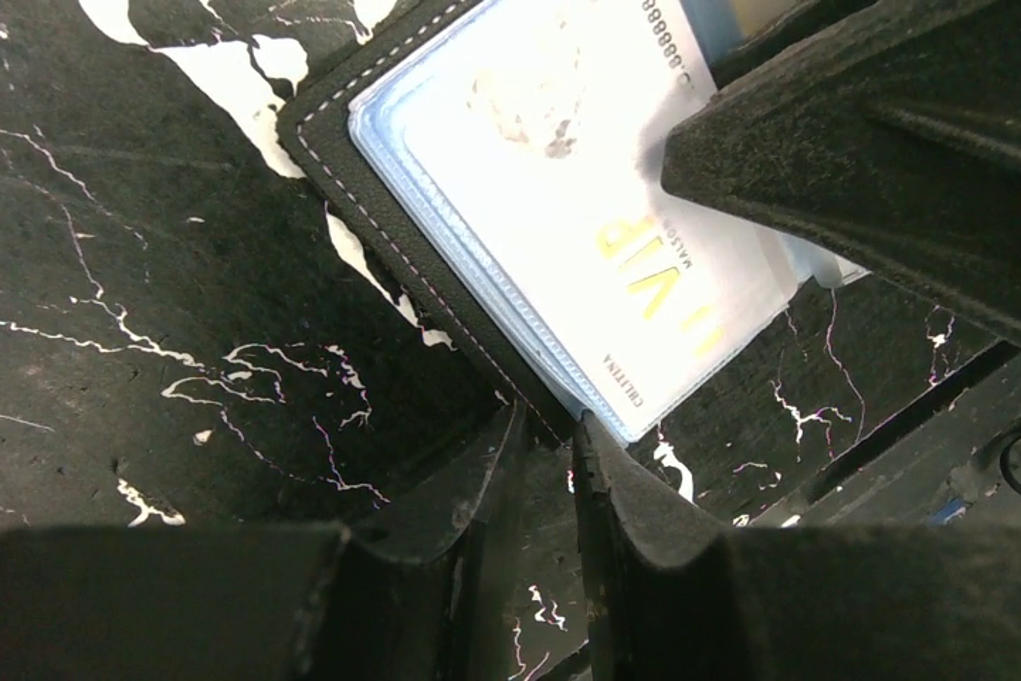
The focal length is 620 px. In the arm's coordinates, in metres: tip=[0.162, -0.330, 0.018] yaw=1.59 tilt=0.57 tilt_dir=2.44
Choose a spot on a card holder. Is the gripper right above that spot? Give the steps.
Card holder: at (312, 119)
Spot straight below the gripper: (545, 419)
Gap right in the image ~ -0.043 m
Gap up in the image ~ 0.071 m
Image right, in the arm's axes = (cos(yaw), sin(yaw)) = (cos(1.59), sin(1.59)) = (-0.019, 1.000)
Image up, in the arm's axes = (-sin(yaw), cos(yaw)) = (-1.000, -0.019)
Move = gap right * image right + gap up * image up = -0.043 * (-0.019, 1.000) + 0.071 * (-1.000, -0.019) = (-0.070, -0.044) m
Target = tip + move = (0.162, -0.330) + (-0.070, -0.044) = (0.092, -0.374) m
Distance to move = sqrt((-0.070)**2 + (-0.044)**2) = 0.083 m
Lined up (within 0.02 m)? 0.083 >= 0.02, so no
